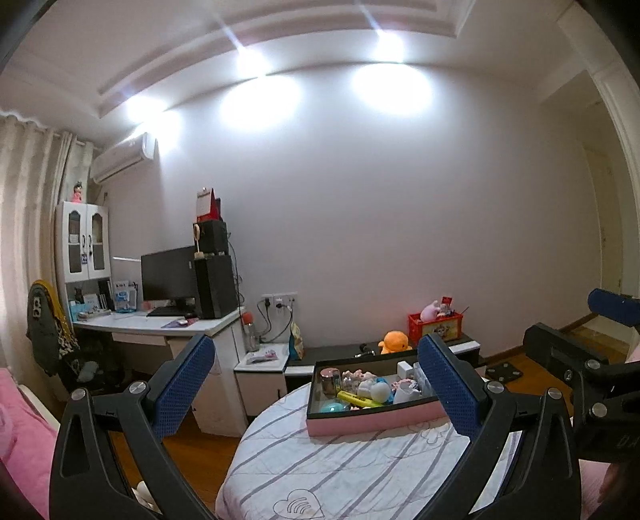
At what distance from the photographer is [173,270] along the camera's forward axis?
5.025ft

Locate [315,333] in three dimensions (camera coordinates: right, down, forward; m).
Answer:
(0.012, 0.477, 1.626)

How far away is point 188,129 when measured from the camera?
65.44 inches

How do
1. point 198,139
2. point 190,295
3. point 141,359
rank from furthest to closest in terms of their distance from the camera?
point 141,359 → point 198,139 → point 190,295

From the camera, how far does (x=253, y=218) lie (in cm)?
163.1

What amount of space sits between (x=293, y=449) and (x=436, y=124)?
2.046 metres

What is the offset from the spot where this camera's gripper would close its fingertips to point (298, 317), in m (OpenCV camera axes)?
(-0.103, 0.328, 1.501)

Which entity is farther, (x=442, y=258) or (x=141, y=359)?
(x=141, y=359)

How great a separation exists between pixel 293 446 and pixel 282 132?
1786 mm

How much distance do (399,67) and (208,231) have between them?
1.974 metres

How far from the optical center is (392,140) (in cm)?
153.1

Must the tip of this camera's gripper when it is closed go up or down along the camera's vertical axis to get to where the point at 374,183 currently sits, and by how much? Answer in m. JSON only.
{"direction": "up", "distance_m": 0.571}

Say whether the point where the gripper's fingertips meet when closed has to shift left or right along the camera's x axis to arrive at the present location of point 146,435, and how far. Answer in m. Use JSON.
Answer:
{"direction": "left", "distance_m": 0.047}

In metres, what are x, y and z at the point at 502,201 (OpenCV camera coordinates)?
(1.475, -0.488, 1.476)

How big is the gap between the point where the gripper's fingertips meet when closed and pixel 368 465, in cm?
33.4

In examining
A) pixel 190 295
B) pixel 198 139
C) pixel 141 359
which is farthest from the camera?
pixel 141 359

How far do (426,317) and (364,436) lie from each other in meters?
1.212

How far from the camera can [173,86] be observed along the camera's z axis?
1.412 meters

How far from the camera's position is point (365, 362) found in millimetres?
602

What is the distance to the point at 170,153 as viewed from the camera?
168.4 cm

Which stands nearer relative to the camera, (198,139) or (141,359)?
(198,139)

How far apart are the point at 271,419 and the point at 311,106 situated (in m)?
1.869

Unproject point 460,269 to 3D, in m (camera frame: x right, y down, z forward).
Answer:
(1.039, 0.040, 1.532)

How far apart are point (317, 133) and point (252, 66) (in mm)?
828

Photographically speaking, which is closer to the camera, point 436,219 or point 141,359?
point 436,219

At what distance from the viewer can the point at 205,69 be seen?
1331 millimetres

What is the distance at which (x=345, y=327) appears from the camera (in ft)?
5.276
